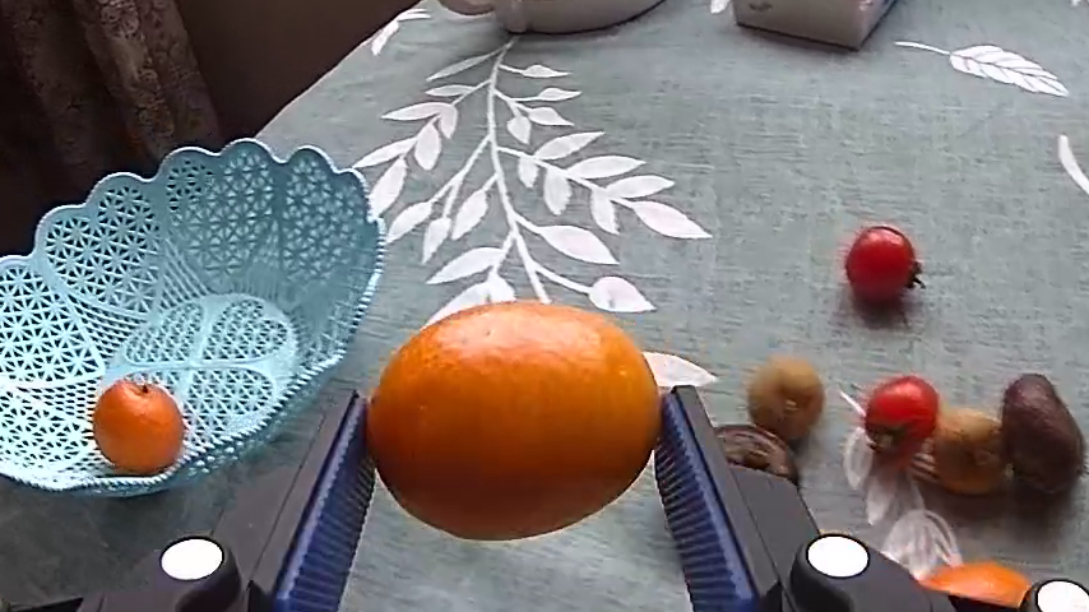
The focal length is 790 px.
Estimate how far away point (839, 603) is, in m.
0.07
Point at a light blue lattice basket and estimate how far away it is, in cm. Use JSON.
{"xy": [227, 272], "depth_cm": 38.8}
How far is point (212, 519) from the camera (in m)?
0.27
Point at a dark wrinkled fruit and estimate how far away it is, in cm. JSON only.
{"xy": [1042, 439], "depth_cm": 18.8}
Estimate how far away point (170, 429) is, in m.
0.28
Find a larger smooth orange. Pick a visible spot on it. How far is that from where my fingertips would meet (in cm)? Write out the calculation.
Where the fingertips would meet: pixel (521, 426), depth ≈ 12.9 cm
Larger smooth orange: pixel (510, 422), depth ≈ 10.4 cm
Forward = object depth − fingertip depth = 10.4 − 12.9 = -2.5 cm
Right of the fingertips ≈ -0.2 cm
Down from the fingertips ≈ -0.8 cm
Total distance = √(forward² + right² + down²) = √((-2.5)² + (-0.2)² + (-0.8)²) = 2.6 cm
